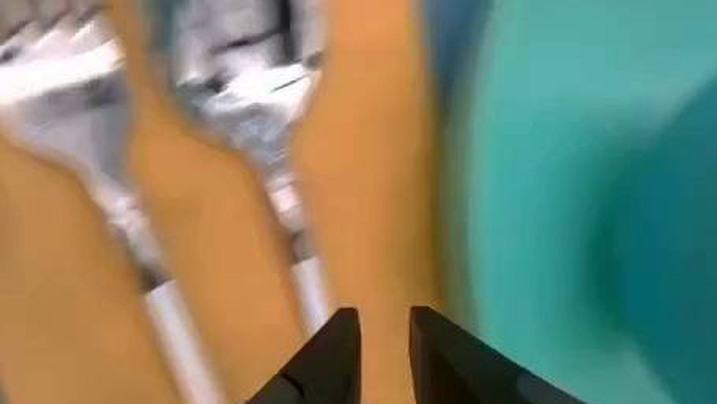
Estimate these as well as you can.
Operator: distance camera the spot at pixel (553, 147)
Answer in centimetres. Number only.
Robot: 15.8
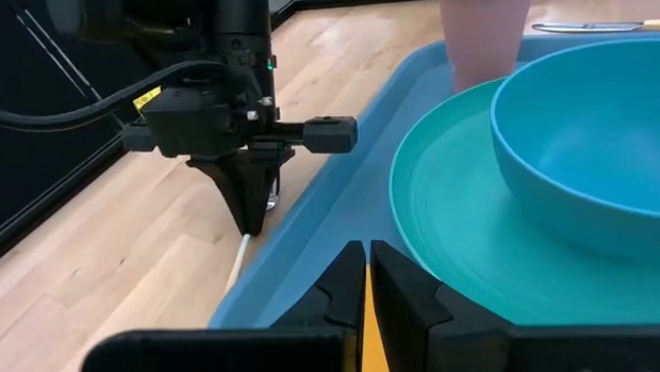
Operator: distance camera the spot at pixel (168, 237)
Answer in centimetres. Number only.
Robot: 33.7
